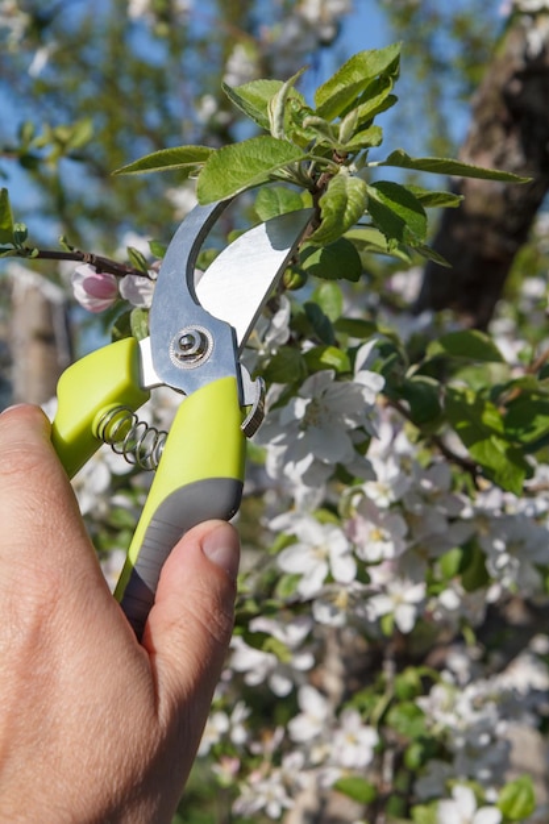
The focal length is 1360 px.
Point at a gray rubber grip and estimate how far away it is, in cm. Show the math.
Location: (170, 533)
Edges: (123, 608), (219, 478)
Span in pixels = √((219 − 123)² + (608 − 478)²) = 162 px
True span ≈ 5.5 cm
Distance = focal length × true span / span in pixels = 1360 × 5.5 / 162 = 46.2 cm
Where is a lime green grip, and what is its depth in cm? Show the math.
Location: (186, 490)
Edges: (128, 619), (236, 382)
Span in pixels = √((236 − 128)² + (619 − 382)²) = 260 px
True span ≈ 8.9 cm
Distance = focal length × true span / span in pixels = 1360 × 8.9 / 260 = 46.6 cm
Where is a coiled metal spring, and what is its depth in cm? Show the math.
Location: (132, 437)
Edges: (103, 415), (159, 458)
Span in pixels = √((159 − 103)² + (458 − 415)²) = 71 px
True span ≈ 2.6 cm
Distance = focal length × true span / span in pixels = 1360 × 2.6 / 71 = 49.8 cm
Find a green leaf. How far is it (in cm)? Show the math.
Location: (449, 167)
Edges: (378, 163), (528, 179)
Span in pixels = √((528 − 378)² + (179 − 163)²) = 151 px
True span ≈ 5.3 cm
Distance = focal length × true span / span in pixels = 1360 × 5.3 / 151 = 47.7 cm
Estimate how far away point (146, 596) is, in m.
0.459
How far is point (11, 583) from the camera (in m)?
0.421
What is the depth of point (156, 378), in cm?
50.3
